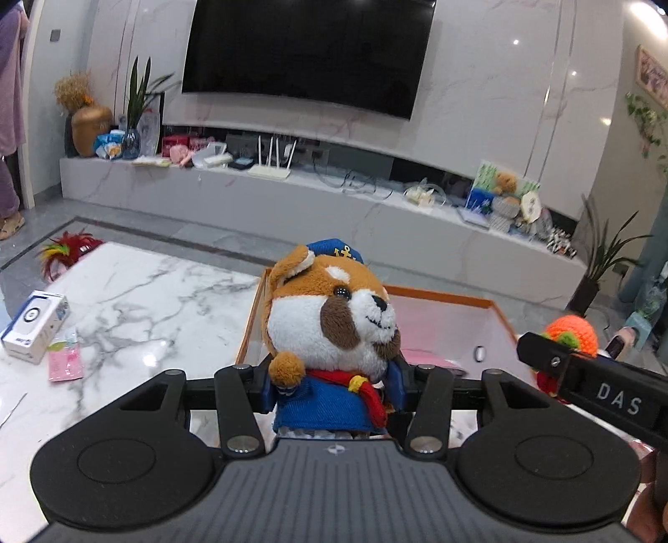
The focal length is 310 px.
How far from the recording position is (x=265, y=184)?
139.6 cm

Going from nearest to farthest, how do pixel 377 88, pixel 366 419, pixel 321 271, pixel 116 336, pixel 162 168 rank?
pixel 366 419 → pixel 321 271 → pixel 116 336 → pixel 377 88 → pixel 162 168

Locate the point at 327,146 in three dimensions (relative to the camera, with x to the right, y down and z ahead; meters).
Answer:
(-0.040, -0.703, 1.537)

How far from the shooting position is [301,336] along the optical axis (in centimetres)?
11.4

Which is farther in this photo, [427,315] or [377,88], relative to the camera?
[377,88]

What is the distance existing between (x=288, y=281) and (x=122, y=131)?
2062 millimetres

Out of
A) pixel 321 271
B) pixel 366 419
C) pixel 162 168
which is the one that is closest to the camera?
pixel 366 419

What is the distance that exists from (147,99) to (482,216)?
204.0cm

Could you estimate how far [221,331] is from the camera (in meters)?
0.41

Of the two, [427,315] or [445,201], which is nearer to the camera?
[427,315]

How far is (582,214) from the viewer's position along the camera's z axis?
1435 millimetres

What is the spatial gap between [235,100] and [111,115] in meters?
0.96

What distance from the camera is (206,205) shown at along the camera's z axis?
148.4cm

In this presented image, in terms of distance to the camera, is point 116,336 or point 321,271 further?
point 116,336

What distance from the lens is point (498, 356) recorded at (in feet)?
1.18

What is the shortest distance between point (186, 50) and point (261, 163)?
0.87 m

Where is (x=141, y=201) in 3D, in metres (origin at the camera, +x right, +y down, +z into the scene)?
(-1.120, -0.460, 1.512)

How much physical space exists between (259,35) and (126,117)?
1.00 meters

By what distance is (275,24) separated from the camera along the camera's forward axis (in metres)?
1.10

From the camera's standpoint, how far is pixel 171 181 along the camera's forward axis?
4.721 feet

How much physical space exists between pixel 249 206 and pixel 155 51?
122.5 centimetres

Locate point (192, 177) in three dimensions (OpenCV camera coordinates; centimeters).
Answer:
(-73.0, -52.8, 141.5)

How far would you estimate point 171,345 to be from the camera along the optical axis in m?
0.37
